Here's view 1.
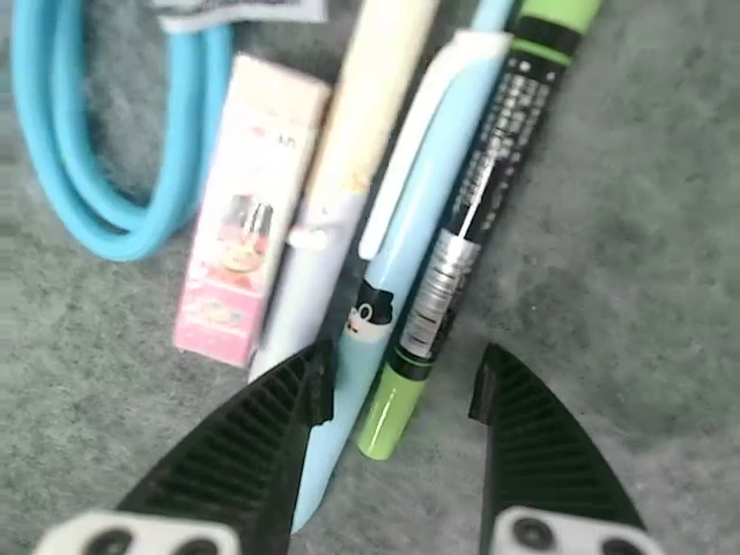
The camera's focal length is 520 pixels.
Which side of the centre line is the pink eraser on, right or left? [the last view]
left
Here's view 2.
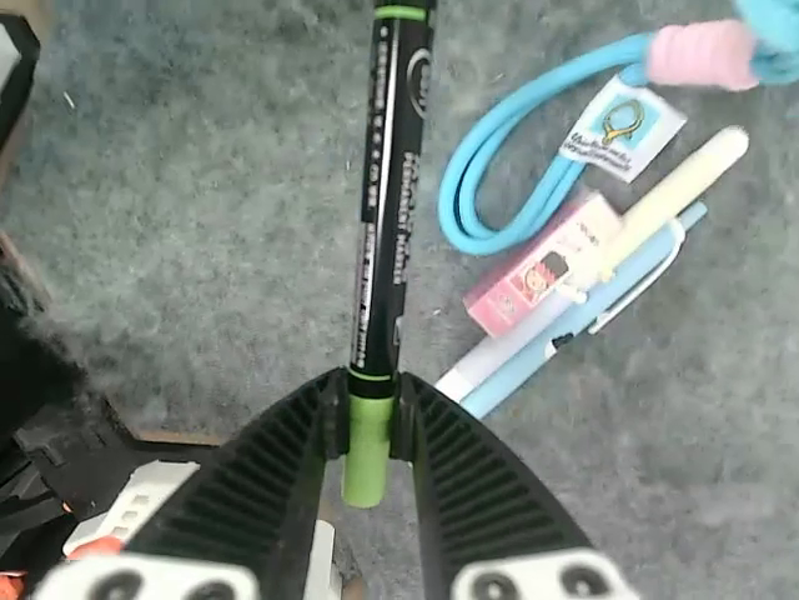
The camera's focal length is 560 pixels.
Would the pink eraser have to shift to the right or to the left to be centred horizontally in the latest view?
left
